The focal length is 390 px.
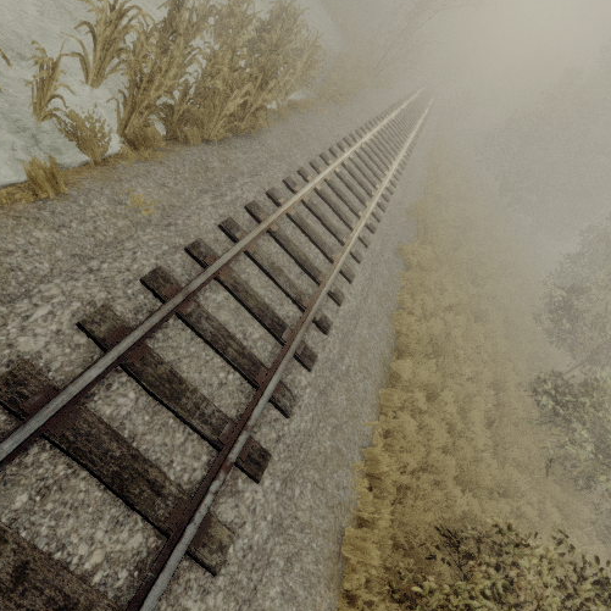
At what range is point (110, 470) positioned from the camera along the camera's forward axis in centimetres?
313

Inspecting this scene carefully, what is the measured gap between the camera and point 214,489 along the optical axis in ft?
11.4

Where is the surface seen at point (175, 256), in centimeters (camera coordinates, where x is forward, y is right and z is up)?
(515, -175, 64)

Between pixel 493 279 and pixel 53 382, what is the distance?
64.5 ft

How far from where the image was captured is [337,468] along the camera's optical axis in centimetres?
527

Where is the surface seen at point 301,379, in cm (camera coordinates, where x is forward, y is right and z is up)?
(555, -7, -108)

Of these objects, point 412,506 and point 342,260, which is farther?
point 342,260

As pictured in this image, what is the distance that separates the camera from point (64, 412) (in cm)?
312

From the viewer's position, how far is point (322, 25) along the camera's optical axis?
2781 cm

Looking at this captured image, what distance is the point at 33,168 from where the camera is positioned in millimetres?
4387

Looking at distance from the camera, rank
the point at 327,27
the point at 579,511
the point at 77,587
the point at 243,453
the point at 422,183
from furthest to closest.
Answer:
1. the point at 327,27
2. the point at 422,183
3. the point at 579,511
4. the point at 243,453
5. the point at 77,587

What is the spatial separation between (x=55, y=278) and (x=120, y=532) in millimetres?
2593

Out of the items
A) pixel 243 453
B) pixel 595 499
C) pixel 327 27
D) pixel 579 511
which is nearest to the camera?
pixel 243 453

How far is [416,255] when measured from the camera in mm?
12346

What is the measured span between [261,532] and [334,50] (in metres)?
28.3

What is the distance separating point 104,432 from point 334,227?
6917 millimetres

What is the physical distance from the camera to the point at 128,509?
3.11 metres

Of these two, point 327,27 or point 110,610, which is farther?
point 327,27

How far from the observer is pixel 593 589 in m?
4.85

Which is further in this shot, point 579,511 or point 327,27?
point 327,27

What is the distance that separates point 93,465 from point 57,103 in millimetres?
6287

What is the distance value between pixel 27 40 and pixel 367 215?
7746mm
